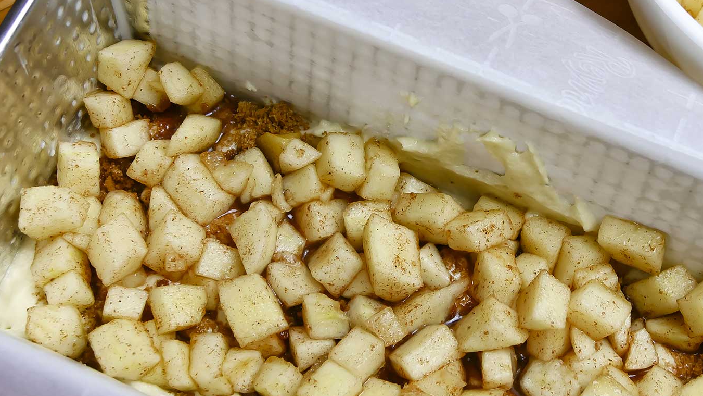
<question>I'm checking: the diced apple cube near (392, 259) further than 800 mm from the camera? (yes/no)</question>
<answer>No.</answer>
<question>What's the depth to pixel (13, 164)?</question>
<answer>About 31.0 cm.</answer>
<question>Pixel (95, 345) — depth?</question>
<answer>About 29.9 cm.</answer>
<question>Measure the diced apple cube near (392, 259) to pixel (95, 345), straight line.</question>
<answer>About 7.0 cm.</answer>
